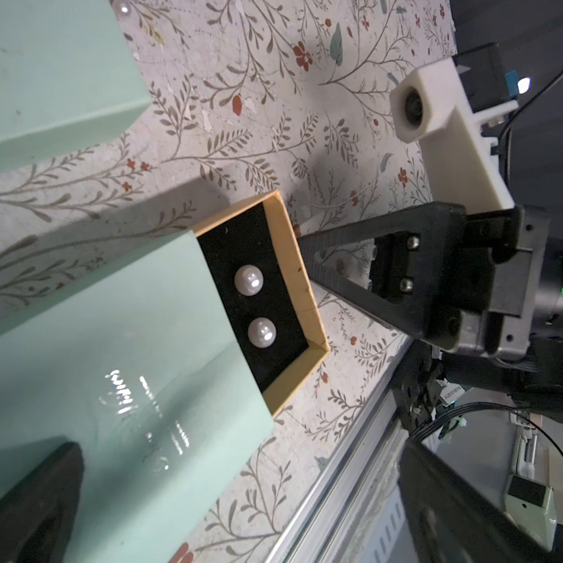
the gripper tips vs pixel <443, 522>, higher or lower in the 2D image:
higher
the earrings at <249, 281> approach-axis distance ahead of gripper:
3 inches
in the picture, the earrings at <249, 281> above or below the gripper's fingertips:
above
